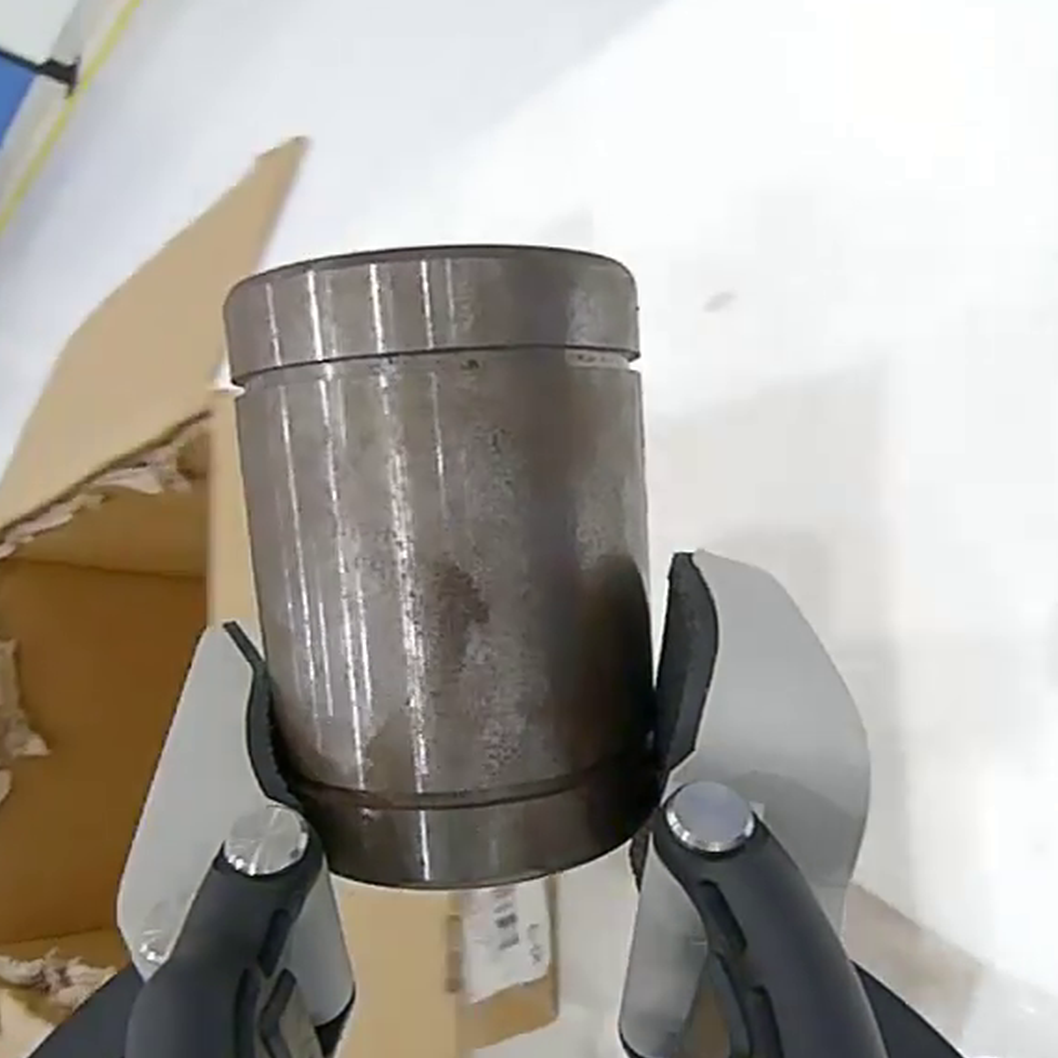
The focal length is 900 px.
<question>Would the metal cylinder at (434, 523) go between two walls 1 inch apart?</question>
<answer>no</answer>
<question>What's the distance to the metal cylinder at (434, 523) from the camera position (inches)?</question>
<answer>3.9 inches</answer>
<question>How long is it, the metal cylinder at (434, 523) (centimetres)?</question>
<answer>7.1 centimetres</answer>
